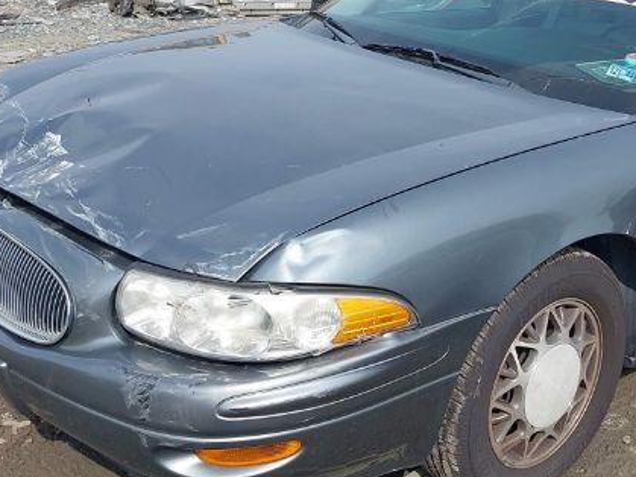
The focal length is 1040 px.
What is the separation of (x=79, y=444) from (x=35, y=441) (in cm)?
43

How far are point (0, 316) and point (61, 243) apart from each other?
12.0 inches

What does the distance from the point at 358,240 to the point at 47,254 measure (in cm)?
74

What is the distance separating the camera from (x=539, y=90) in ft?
10.3

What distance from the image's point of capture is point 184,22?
1017cm

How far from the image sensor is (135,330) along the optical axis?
2.38 metres

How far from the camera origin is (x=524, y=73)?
323 centimetres

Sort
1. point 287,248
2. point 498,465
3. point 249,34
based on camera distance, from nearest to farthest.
1. point 287,248
2. point 498,465
3. point 249,34

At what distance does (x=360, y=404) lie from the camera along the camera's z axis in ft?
7.92

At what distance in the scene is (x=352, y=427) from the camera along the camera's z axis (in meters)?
2.43

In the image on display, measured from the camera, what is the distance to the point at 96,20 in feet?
33.0

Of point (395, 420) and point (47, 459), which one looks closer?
point (395, 420)

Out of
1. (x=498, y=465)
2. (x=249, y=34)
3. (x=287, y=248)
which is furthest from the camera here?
(x=249, y=34)

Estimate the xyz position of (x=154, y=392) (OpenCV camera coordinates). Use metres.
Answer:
(-0.35, 0.33, 2.34)

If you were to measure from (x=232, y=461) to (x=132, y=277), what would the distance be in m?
0.46

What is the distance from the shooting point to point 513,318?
8.70 ft

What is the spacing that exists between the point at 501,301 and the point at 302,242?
1.89ft

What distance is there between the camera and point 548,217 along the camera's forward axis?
8.70 ft

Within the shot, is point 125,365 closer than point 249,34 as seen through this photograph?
Yes

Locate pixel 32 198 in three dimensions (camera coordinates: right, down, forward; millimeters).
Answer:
(-698, -103, 2656)

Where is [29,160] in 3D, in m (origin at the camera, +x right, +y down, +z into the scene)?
(-0.75, -0.21, 2.81)

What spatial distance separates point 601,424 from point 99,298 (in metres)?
1.67
